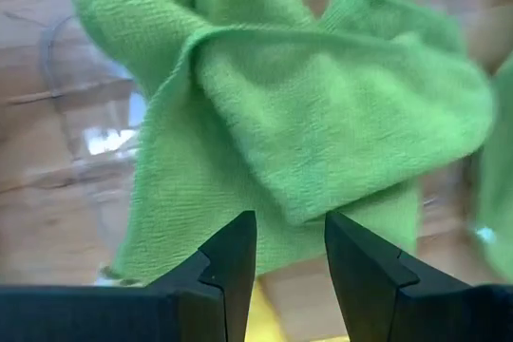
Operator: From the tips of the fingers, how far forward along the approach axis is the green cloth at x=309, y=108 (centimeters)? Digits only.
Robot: 2.9
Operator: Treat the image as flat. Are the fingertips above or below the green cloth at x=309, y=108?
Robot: below
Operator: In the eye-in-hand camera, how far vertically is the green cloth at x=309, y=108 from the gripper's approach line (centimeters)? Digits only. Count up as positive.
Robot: 3.8
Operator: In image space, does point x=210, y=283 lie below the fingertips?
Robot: yes
